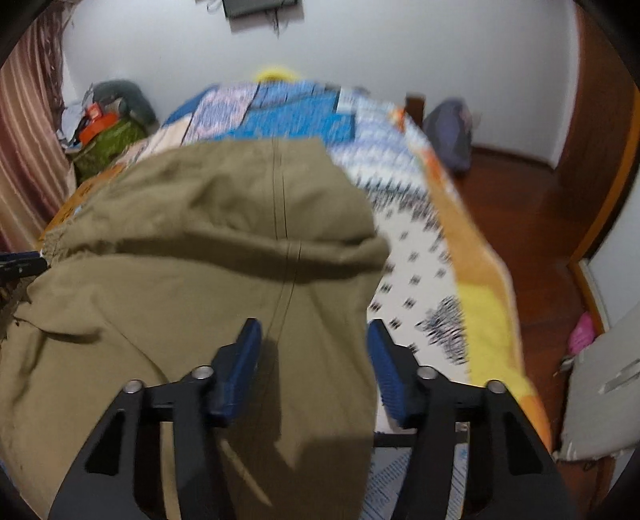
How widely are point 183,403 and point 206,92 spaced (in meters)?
0.86

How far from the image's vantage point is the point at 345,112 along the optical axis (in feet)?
1.22

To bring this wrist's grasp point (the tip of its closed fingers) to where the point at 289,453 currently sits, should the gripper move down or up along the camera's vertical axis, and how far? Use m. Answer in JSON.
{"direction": "down", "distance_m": 0.054}

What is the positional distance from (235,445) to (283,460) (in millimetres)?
25

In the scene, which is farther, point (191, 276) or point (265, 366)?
point (191, 276)

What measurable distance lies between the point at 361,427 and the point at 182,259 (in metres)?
0.15

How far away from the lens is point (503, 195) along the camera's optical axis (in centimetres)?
103.5

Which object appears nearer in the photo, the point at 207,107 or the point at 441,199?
the point at 441,199

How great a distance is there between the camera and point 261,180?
0.534ft

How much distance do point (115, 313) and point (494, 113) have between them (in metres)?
1.91

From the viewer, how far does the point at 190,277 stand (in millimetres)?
152

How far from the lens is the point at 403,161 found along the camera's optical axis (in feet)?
0.86

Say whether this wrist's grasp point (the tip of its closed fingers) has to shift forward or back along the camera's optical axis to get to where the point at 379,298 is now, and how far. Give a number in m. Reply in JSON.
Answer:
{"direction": "forward", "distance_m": 0.026}

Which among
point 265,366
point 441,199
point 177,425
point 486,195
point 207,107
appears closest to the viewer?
point 177,425

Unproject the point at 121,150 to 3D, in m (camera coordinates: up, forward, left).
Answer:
(0.753, 1.115, 1.255)

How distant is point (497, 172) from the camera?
3.838ft

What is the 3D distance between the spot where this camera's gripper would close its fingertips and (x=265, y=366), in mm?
33

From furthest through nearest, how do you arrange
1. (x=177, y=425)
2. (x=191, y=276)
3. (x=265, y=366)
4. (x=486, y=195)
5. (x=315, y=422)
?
1. (x=486, y=195)
2. (x=191, y=276)
3. (x=265, y=366)
4. (x=315, y=422)
5. (x=177, y=425)

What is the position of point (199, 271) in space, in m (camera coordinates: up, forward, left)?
(-0.004, 0.156, 0.078)

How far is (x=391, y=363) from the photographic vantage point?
0.271 feet

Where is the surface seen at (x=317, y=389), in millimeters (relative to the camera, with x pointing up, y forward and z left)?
(-64, 117, -2)

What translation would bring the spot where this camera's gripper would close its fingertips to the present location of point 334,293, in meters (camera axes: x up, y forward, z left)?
(0.019, 0.022, -0.012)

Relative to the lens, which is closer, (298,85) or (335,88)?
(335,88)

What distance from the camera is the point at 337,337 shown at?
135mm

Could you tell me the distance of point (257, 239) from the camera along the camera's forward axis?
0.15 metres

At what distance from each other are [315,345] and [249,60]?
5.090 feet

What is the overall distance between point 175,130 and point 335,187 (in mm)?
636
